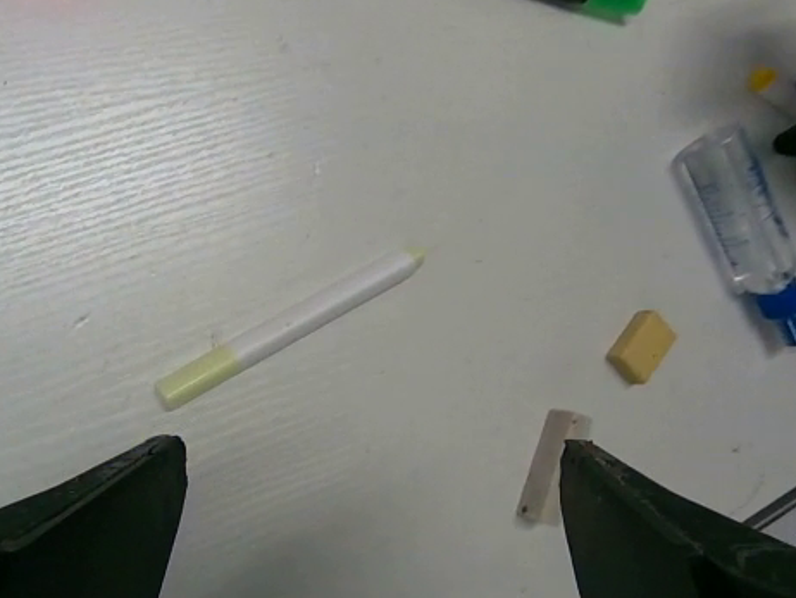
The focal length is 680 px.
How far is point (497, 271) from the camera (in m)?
0.32
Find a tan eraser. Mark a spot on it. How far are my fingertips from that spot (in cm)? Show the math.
Where the fingertips would meet: at (369, 453), depth ~ 14.9 cm
Tan eraser: at (643, 347), depth ~ 34.2 cm
Ahead = object depth - fingertip depth = 34.2 - 14.9 = 19.3 cm
Right of the fingertips ~ 13.2 cm
Down from the fingertips ~ -3.2 cm
Total distance = sqrt(ahead**2 + right**2 + down**2) = sqrt(19.3**2 + 13.2**2 + (-3.2)**2) = 23.6 cm
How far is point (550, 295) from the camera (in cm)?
33.1
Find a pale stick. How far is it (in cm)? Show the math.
Pixel: (295, 326)
Edge pixels: (159, 398), (424, 252)
Size in pixels = sqrt((424 - 159)**2 + (398 - 252)**2) = 303 px
Actual size ~ 12.7 cm
Depth = focal length * actual size / size in pixels = 680 * 12.7 / 303 = 28.5 cm
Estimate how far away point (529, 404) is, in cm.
32.9
